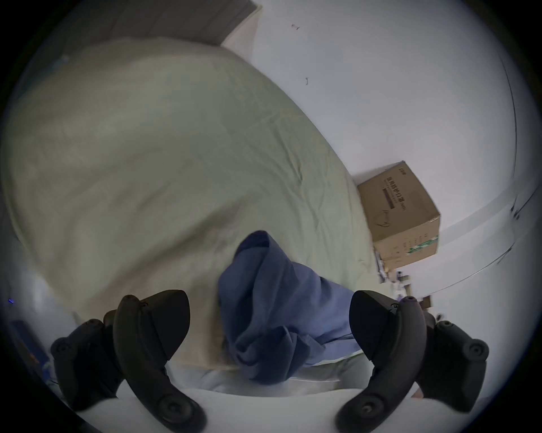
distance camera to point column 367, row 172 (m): 1.151
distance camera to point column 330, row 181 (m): 0.583
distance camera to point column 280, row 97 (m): 0.667
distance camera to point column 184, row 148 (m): 0.172
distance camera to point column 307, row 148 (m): 0.536
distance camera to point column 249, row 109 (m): 0.350
